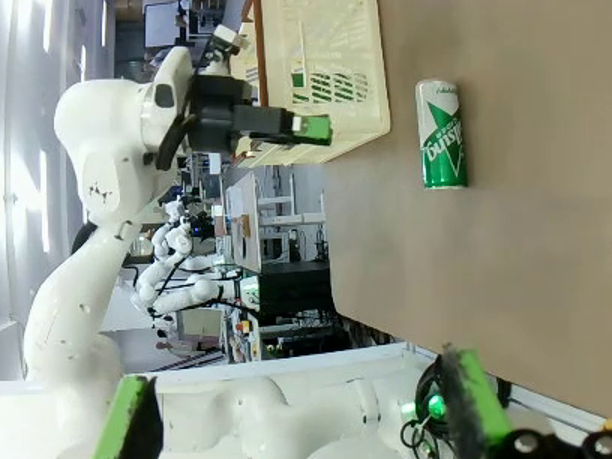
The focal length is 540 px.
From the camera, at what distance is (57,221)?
4632mm

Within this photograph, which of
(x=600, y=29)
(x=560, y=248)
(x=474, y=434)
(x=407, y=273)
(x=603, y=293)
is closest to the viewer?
(x=474, y=434)

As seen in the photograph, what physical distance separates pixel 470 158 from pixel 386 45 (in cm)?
29.3

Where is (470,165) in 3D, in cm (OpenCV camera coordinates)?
(19.8, -7.7, 62.9)

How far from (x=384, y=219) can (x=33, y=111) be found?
4130 millimetres

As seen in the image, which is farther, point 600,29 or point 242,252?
point 242,252

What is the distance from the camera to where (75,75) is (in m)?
4.81

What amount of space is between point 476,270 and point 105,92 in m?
0.50

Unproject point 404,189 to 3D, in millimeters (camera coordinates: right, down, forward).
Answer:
(150, -60, 812)

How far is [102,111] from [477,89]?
444 mm

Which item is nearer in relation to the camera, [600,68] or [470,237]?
[600,68]

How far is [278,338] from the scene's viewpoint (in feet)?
11.58

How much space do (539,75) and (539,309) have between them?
23.9cm

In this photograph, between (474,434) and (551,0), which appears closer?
(474,434)

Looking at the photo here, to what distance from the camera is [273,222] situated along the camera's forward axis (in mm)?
3995

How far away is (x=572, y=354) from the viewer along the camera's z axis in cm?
47.2

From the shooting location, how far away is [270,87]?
0.77 meters

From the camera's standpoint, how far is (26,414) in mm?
1650

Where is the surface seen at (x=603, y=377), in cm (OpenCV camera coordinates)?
(27.2, 13.6, 42.9)

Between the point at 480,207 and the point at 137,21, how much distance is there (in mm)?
5438

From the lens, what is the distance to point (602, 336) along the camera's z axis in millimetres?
432

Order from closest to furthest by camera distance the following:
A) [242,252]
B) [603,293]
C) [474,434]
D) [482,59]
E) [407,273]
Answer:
[474,434]
[603,293]
[482,59]
[407,273]
[242,252]

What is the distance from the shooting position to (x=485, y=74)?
1.894 feet
